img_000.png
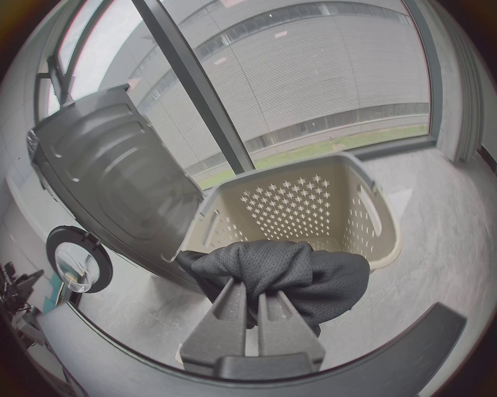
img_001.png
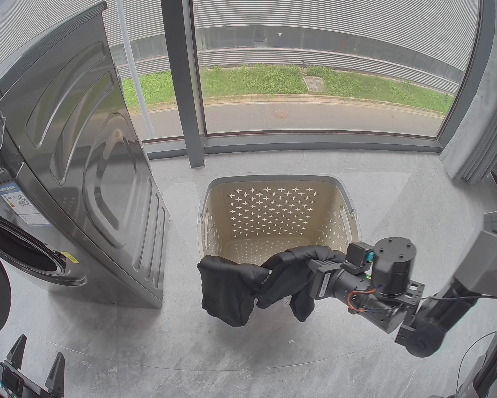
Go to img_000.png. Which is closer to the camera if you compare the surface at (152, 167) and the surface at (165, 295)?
the surface at (152, 167)
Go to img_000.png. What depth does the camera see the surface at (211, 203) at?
about 36.9cm
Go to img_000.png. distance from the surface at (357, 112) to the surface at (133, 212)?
about 112.9cm
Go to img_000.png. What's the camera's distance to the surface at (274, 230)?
about 51.0cm
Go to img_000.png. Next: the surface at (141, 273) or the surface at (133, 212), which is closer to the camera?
the surface at (133, 212)
